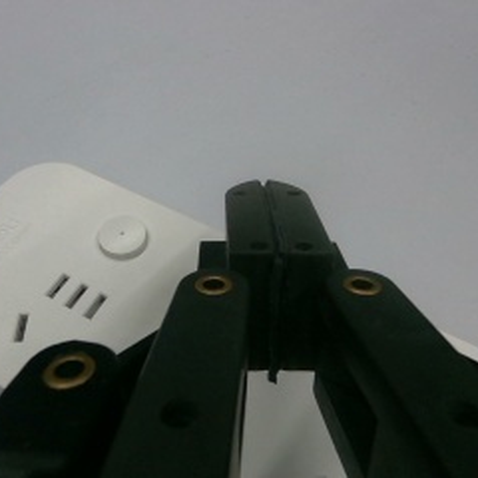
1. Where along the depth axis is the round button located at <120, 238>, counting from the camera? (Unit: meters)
0.128
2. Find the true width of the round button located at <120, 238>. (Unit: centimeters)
1.4
